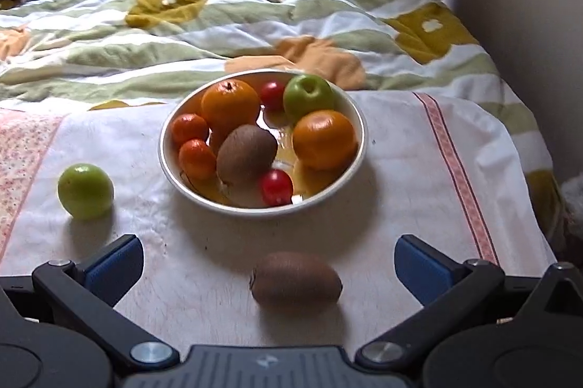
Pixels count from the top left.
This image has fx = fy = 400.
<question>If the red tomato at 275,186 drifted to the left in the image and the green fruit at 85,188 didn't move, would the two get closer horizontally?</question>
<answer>Yes.</answer>
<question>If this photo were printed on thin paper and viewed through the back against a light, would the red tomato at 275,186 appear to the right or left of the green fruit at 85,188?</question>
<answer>Left.</answer>
